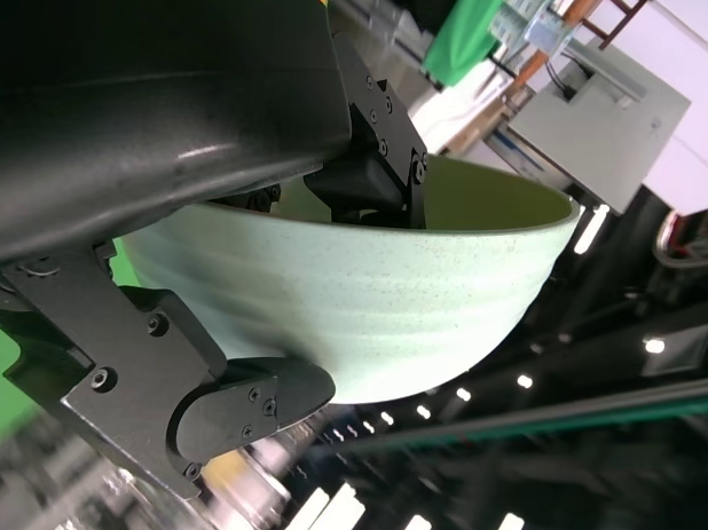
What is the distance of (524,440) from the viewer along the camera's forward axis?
4.456 metres

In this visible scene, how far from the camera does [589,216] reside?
5.674 meters

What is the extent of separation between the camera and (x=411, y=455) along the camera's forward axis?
19.575 feet

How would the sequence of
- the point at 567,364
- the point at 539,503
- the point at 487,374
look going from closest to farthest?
the point at 539,503 < the point at 567,364 < the point at 487,374

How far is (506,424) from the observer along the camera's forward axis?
14.541ft

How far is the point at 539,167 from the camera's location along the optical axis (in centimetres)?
732.3

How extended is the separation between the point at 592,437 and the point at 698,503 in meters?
1.018

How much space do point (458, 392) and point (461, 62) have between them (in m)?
5.782

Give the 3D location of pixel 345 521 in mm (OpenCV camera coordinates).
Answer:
(-104, 3126, 5404)

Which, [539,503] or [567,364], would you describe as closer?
[539,503]

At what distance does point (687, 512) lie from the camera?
2721 millimetres

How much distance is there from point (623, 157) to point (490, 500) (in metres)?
4.177

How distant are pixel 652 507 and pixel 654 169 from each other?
8.030 ft

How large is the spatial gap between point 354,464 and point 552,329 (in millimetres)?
3418

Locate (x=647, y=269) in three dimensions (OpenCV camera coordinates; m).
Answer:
(3.071, 0.048, 4.589)

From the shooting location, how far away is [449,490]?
495.9 cm

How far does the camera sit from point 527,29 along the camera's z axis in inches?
27.81

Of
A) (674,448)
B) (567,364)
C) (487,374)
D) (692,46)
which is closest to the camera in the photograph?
(692,46)

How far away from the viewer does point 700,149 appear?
1564 millimetres

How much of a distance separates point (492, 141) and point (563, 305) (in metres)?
3.522

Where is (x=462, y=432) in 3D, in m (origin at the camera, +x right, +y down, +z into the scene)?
(1.234, 1.905, 5.060)

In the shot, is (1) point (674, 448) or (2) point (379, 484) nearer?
(1) point (674, 448)

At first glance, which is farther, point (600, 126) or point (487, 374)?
point (487, 374)
